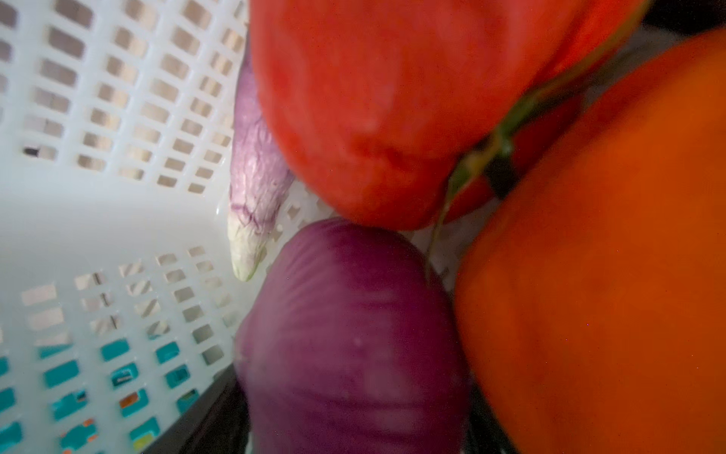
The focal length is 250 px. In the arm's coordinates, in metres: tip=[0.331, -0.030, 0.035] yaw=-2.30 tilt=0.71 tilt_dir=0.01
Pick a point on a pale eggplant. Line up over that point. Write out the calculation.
Pale eggplant: pixel (255, 156)
Spot straight below the gripper: (349, 361)
Error right in the picture ~ -0.039 m
Error up in the picture ~ 0.074 m
Picture right, in the arm's axes = (cos(yaw), sin(yaw)) = (cos(-2.30), sin(-2.30)) = (-0.666, -0.746)
Picture up, in the arm's axes = (-sin(yaw), cos(yaw)) = (0.746, -0.666)
Move = error right * picture right + error up * picture up = -0.039 * (-0.666, -0.746) + 0.074 * (0.746, -0.666) = (0.081, -0.020) m
Goal = tip + move = (0.331, -0.030) + (0.081, -0.020) = (0.412, -0.050) m
Length of the move = sqrt(0.081**2 + (-0.020)**2) = 0.083 m
Already lined up (within 0.02 m)? 0.083 >= 0.02, so no
